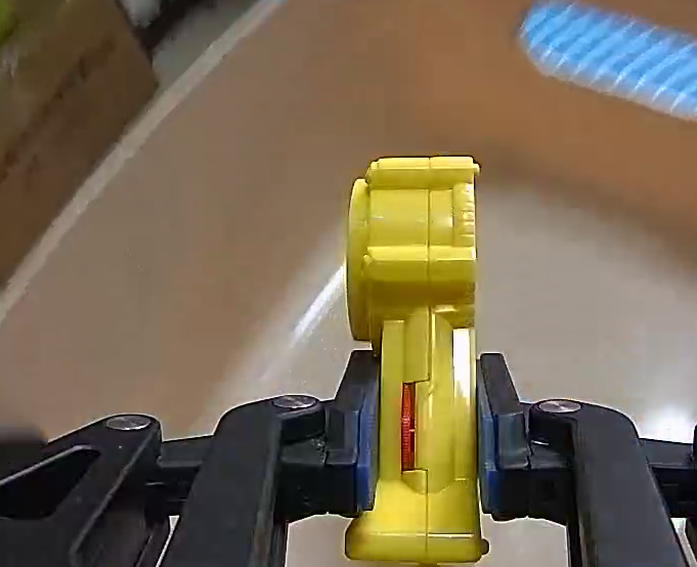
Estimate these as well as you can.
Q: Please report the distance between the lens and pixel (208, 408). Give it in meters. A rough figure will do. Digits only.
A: 0.28
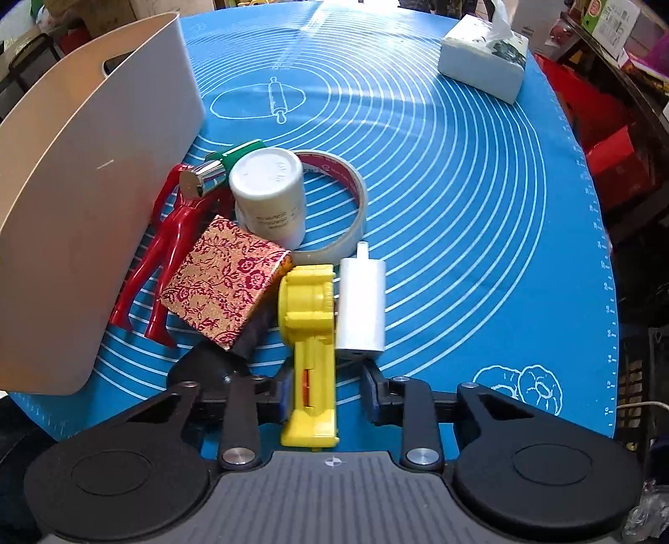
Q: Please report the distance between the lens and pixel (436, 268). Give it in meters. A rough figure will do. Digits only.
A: 0.19
